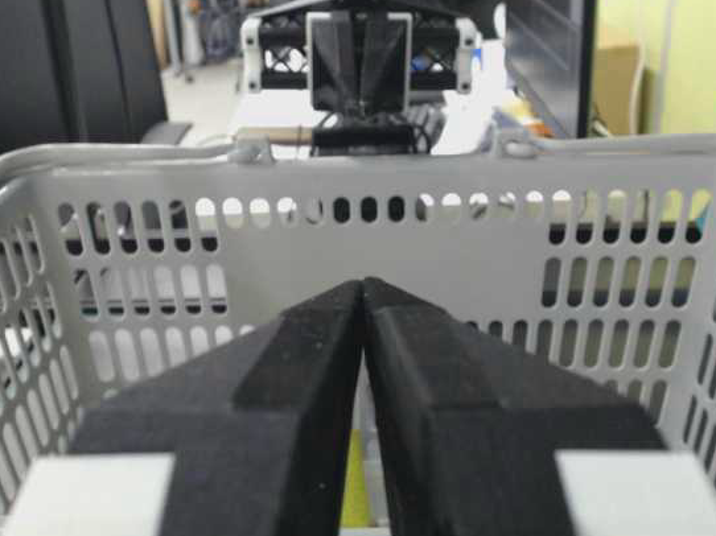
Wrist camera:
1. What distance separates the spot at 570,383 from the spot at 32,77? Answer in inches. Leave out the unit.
54.2
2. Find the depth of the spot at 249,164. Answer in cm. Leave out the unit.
44.6
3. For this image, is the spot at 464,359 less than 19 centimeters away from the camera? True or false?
true
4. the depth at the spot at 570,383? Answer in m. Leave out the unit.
0.094
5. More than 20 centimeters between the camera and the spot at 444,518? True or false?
false
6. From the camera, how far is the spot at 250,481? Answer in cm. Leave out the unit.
7.9
